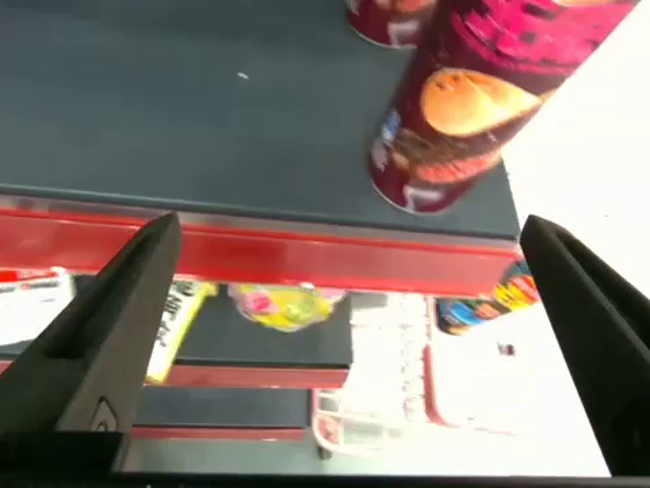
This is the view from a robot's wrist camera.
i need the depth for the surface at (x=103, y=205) Maybe 23 centimetres.
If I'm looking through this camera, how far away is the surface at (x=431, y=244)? 27 centimetres or so.
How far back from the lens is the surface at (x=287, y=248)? About 25 centimetres from the camera.
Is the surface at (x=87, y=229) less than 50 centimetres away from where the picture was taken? Yes.
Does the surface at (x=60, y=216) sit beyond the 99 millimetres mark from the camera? Yes.
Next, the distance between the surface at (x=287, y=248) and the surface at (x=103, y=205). Around 10 centimetres, point to point.
